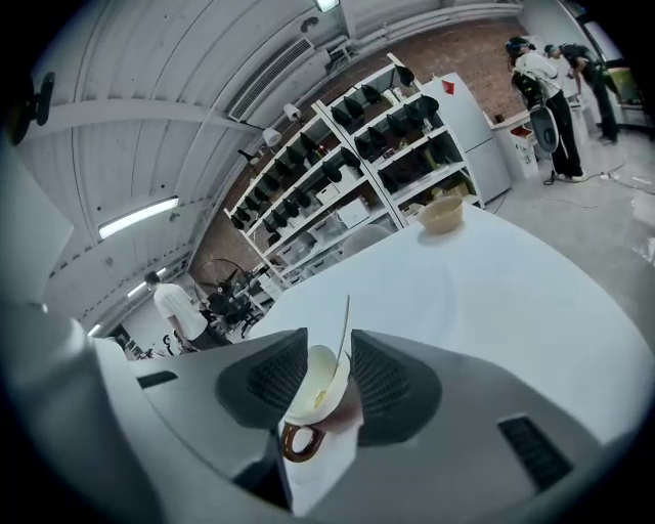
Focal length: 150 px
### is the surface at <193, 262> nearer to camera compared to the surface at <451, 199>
No.

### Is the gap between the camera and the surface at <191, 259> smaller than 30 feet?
Yes.

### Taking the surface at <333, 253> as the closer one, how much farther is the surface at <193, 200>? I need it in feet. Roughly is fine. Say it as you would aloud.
Two feet.

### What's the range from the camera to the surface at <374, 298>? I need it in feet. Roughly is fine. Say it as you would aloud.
One foot.

